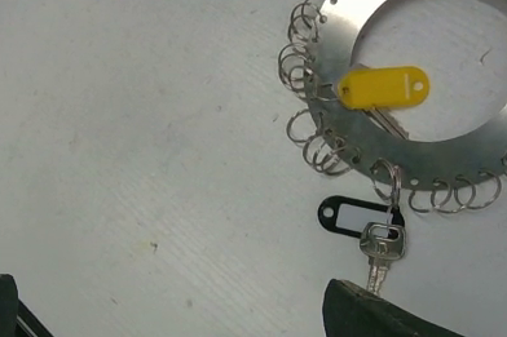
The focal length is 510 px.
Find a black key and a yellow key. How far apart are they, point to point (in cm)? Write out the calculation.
Black key: pixel (358, 213), depth ≈ 29.4 cm
Yellow key: pixel (383, 87), depth ≈ 28.4 cm
Offset across the image ≈ 7.2 cm
Depth offset = 29.4 − 28.4 = 1.0 cm
Total distance = √(offset across the image² + depth offset²) = √(7.2² + 1.0²) = 7.3 cm
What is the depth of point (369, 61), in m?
0.30
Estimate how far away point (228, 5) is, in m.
0.33
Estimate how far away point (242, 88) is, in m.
0.33
